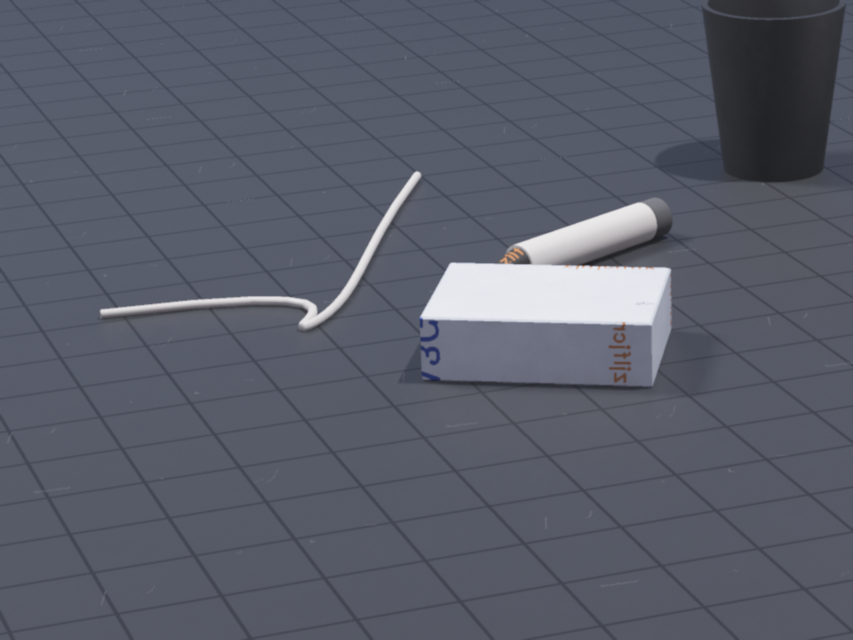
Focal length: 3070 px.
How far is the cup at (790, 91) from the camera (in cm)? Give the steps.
Actual span ≈ 5.9 cm
Endpoints: (713, 91), (833, 91)
Apparent span = 833 - 713 = 120 px
Distance from the camera = focal length × actual span / apparent span = 3070 × 5.9 / 120 = 150.9 cm
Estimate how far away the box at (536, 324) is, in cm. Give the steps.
Actual span ≈ 11.0 cm
Endpoints: (419, 322), (670, 328)
Apparent span = √((670 - 419)² + (328 - 322)²) = 251 px
Distance from the camera = focal length × actual span / apparent span = 3070 × 11.0 / 251 = 134.5 cm
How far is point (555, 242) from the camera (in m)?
1.383
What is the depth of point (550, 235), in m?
1.387
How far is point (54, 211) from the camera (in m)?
1.512
